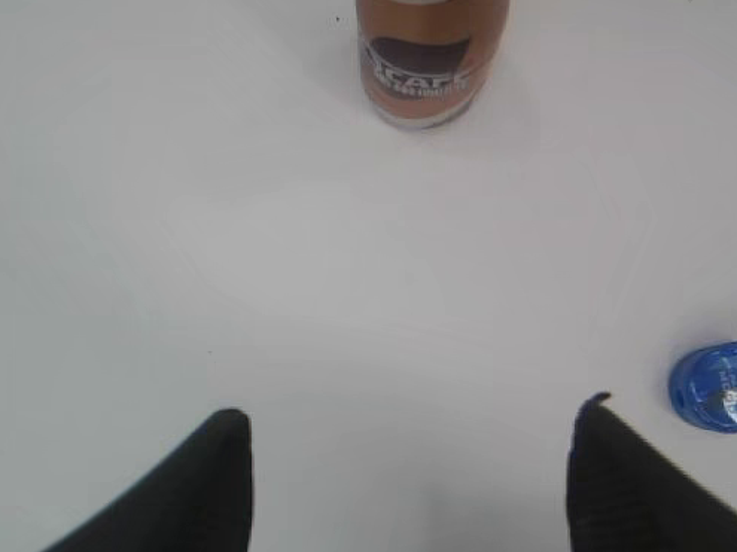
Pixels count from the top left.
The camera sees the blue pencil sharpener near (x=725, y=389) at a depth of 0.302m.
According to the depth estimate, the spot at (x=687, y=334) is 0.326m from the camera.
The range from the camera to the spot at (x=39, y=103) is 0.343m.
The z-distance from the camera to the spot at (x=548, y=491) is 0.319m.
